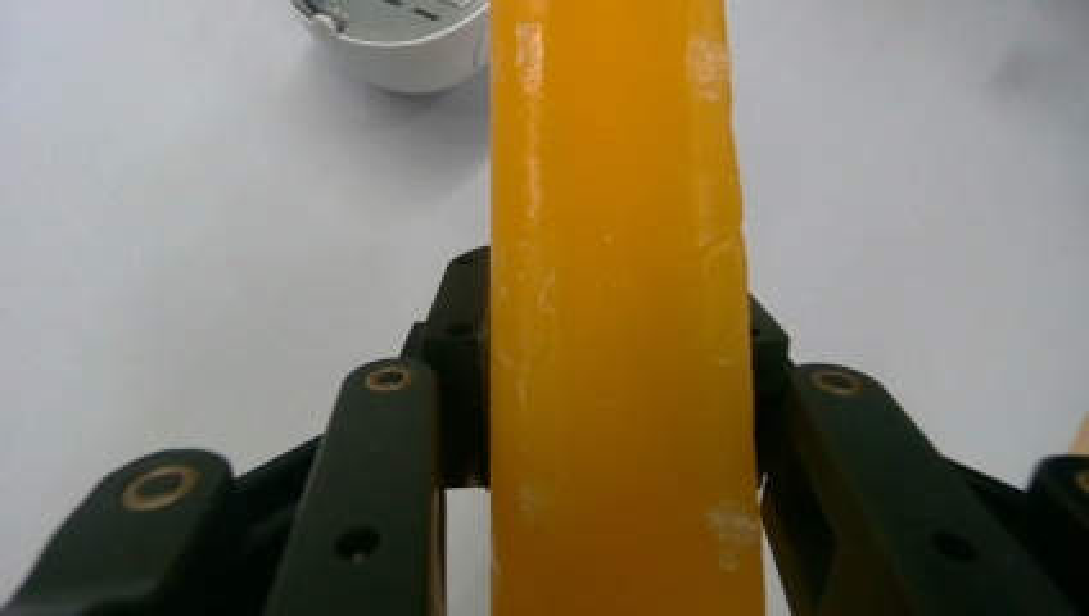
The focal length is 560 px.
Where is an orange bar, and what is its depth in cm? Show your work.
Position in the image: (625, 514)
Opposite edges: (491, 307), (746, 307)
Size in the image = 746 - 491 = 255 px
Physical size ~ 3.4 cm
Depth = focal length * physical size / size in the image = 560 * 3.4 / 255 = 7.5 cm
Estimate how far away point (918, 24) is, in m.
0.263
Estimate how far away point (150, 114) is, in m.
0.219
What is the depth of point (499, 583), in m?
0.070
